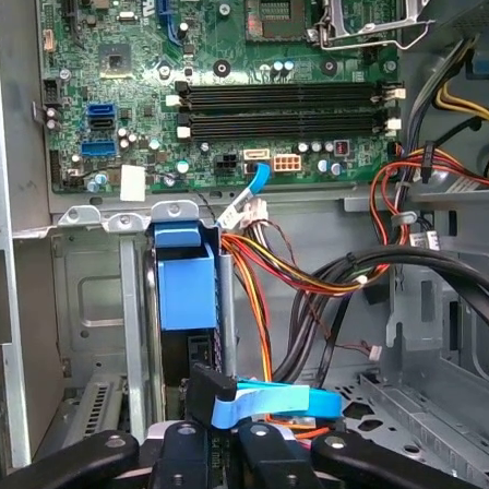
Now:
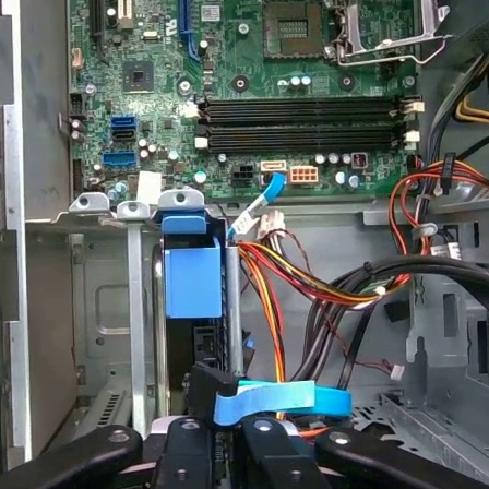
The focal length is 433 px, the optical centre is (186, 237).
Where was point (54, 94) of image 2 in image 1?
[26, 82]
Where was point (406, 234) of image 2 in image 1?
[386, 220]
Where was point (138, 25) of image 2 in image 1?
[113, 5]
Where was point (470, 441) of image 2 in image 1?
[443, 418]
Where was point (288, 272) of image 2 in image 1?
[275, 267]
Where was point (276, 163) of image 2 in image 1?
[259, 151]
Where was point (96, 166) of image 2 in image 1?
[74, 157]
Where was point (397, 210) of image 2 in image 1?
[378, 196]
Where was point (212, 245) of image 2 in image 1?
[205, 254]
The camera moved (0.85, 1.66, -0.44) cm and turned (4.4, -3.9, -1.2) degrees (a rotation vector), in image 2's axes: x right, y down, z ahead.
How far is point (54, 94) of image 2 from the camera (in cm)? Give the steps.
Same point in image 1: (26, 82)
Lens distortion: small
Corrected for the turn = (26, 82) rotated by (-4.4, 3.9, 1.2) degrees = (65, 119)
Disparity in y = 119 - 94 = 25 px
Pixels from centre = 119 - 237 = -118 px
Depth = (focal length × move down - pixels from centre × move ahead) / disparity = (433 × 1.66 - (-118) × (-0.44)) / 25 = (718.78 - 51.92) / 25 = 666.86 / 25 = 26.7 cm
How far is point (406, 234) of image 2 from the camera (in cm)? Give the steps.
Same point in image 1: (386, 220)
Lens distortion: small
Corrected for the turn = (386, 220) rotated by (-4.4, 3.9, 1.2) degrees = (423, 258)
Disparity in y = 258 - 234 = 24 px
Pixels from centre = 258 - 237 = 21 px
Depth = (focal length × move down - pixels from centre × move ahead) / disparity = (433 × 1.66 - 21 × (-0.44)) / 24 = (718.78 - (-9.24)) / 24 = 728.02 / 24 = 30.3 cm
